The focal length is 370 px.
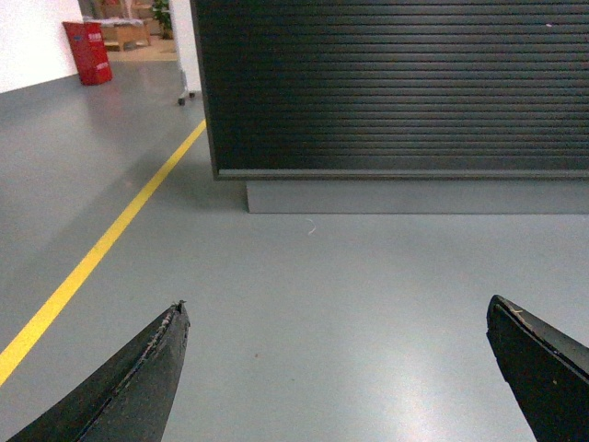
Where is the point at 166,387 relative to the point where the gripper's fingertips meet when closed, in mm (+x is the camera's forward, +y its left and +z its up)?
(-14, 42, -15)

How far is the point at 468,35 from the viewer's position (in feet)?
3.15

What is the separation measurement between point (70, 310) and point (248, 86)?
0.75 m

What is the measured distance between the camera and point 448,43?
3.179ft

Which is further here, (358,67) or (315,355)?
(358,67)

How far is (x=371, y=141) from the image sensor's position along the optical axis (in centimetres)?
109.9

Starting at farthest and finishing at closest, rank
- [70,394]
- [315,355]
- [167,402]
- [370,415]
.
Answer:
1. [315,355]
2. [370,415]
3. [167,402]
4. [70,394]

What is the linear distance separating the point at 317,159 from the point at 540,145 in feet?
2.23

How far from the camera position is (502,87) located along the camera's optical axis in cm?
102.6

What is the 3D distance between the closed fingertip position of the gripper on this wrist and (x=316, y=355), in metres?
0.72

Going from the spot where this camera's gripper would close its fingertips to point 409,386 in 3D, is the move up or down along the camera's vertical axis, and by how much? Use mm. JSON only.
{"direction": "down", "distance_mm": 291}

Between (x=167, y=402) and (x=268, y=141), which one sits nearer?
(x=167, y=402)

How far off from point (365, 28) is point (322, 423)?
0.93m

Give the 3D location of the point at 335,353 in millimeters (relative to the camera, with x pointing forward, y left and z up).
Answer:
(787, -66, -270)

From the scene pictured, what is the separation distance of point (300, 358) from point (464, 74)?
2.839 ft

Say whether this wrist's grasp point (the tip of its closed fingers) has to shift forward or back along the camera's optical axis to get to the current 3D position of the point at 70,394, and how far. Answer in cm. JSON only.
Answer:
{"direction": "back", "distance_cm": 3.2}

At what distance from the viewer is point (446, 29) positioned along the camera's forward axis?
95.3 cm

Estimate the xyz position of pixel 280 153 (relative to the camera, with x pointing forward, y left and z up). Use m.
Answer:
(1.119, 0.074, 0.227)

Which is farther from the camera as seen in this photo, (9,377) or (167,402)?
(9,377)

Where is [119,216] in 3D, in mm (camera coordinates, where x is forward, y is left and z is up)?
(1278, 649, 38)

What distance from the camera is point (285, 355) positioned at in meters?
0.78

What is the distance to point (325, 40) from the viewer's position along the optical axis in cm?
96.5

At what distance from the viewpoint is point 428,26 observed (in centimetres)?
94.9

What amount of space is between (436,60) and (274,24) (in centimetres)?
44.3

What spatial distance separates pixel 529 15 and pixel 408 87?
13.35 inches

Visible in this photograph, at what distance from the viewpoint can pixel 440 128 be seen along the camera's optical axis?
1.08 metres

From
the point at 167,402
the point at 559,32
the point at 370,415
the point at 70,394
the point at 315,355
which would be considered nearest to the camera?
the point at 70,394
